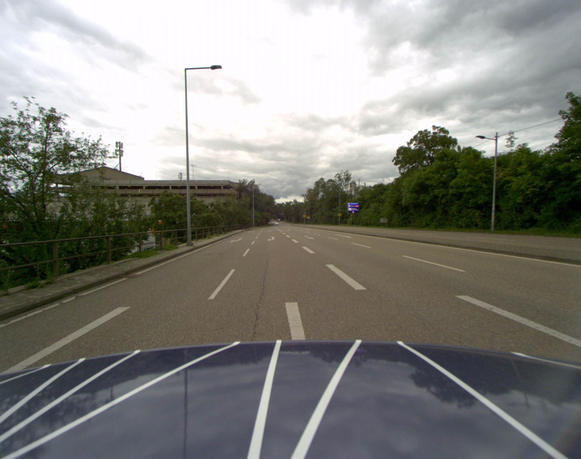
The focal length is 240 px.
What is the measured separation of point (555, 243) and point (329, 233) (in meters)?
17.4

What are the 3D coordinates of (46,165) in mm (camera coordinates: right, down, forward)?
(-7676, -1999, 6993)

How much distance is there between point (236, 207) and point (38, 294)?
42436mm

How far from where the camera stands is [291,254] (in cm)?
1182

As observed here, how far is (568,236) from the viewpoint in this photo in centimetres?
1515

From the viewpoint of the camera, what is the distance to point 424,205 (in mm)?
30117

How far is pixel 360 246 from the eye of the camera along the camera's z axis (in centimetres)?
1459

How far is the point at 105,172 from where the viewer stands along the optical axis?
675 cm

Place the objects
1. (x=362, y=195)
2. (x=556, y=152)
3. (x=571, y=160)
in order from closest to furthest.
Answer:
(x=571, y=160)
(x=556, y=152)
(x=362, y=195)

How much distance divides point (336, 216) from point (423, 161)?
3360 cm

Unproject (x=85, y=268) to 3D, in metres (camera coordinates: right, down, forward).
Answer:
(-10.03, 1.92, 11.08)

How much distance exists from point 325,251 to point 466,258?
586 centimetres

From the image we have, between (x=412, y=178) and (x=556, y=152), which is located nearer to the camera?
(x=556, y=152)

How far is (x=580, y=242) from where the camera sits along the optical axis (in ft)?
43.6

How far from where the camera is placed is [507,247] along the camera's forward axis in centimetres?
1210

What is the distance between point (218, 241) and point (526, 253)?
18656mm

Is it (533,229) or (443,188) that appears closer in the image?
(533,229)

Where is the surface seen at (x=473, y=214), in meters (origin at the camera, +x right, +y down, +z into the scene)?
(16.66, -1.37, 22.33)

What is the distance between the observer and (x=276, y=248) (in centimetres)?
1432

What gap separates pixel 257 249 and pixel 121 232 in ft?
22.4

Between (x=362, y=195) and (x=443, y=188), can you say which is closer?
(x=443, y=188)

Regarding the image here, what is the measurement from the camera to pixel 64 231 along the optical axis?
9.14m

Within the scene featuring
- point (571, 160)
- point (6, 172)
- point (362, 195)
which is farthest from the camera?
point (362, 195)
